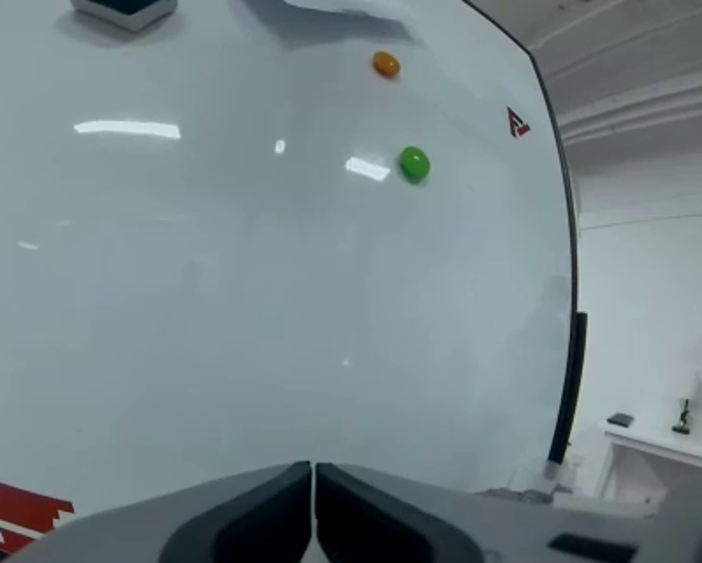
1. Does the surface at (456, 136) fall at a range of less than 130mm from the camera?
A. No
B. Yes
A.
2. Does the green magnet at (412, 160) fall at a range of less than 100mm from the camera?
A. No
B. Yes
A.
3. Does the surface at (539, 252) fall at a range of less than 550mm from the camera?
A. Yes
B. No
A.
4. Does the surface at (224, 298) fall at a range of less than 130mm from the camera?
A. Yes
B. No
B.
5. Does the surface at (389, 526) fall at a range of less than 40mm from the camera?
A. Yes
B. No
B.
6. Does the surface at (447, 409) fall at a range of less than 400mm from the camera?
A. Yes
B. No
A.
